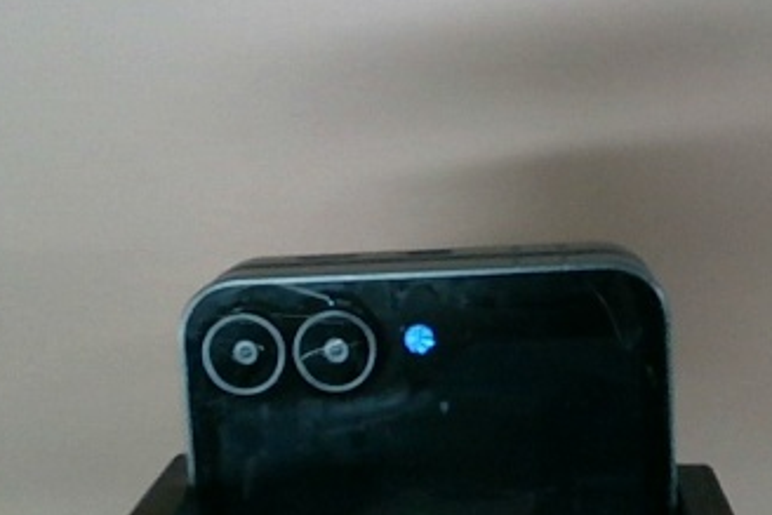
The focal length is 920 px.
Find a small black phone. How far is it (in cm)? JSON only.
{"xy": [434, 473], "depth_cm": 13.4}
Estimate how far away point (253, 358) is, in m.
0.134
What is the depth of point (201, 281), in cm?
31.3
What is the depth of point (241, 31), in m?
0.291
